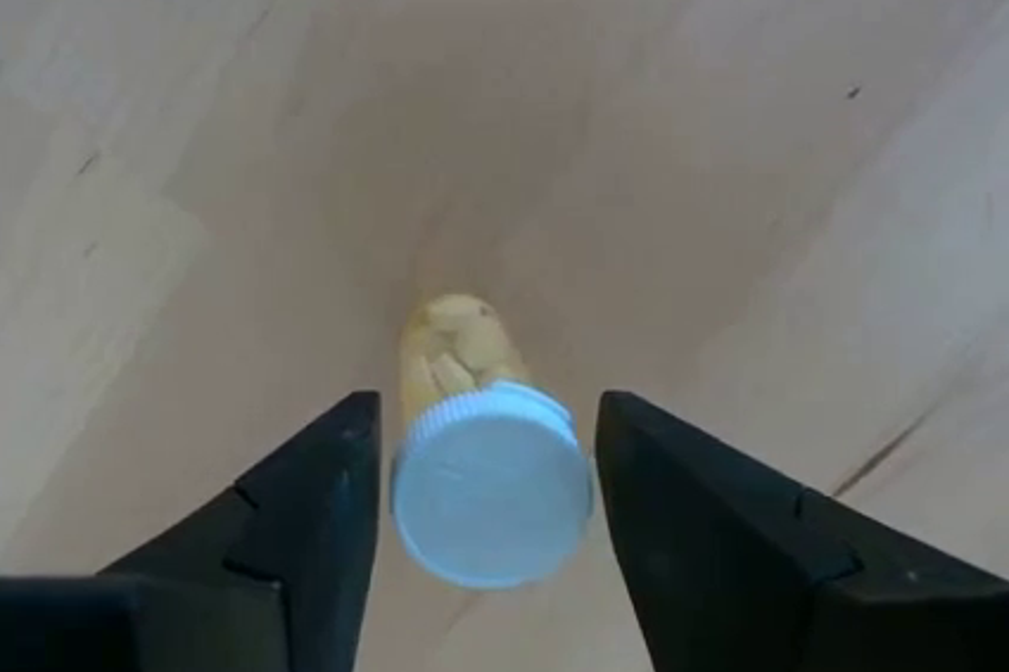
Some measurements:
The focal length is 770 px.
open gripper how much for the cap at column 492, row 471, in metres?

~0.026 metres.

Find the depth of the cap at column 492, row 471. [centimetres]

~10.0 centimetres.

